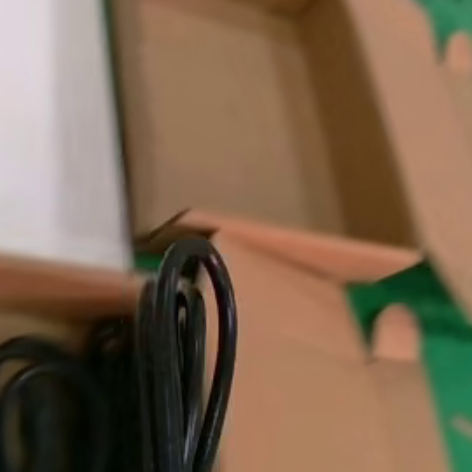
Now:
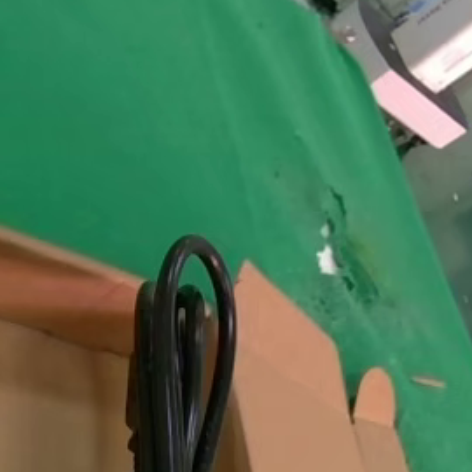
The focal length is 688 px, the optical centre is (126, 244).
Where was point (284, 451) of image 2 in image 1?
[385, 50]
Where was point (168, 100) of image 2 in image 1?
out of view
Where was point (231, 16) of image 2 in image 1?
out of view
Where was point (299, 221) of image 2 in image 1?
out of view
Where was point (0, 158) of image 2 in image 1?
out of view
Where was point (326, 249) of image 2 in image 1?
out of view
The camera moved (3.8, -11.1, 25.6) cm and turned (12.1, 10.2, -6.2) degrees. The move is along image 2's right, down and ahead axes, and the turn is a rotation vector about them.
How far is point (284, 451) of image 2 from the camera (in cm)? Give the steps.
Match in image 1: (385, 50)
Lens distortion: small
With the camera's turn undone = (385, 50) rotated by (-12.1, -10.2, 6.2) degrees = (257, 226)
Shift in y = 226 − 451 = -225 px
Pixels from centre = 226 − 244 = -18 px
Depth = (focal length × move down − pixels from centre × move ahead) / shift = (688 × (-11.1) − (-18) × 25.6) / (-225) = (-7636.8 − (-460.8)) / (-225) = -7176 / (-225) = 31.9 cm
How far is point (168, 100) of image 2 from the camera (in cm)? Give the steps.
Match in image 1: out of view, so can't triangulate
Estimated depth ≈ 50.1 cm
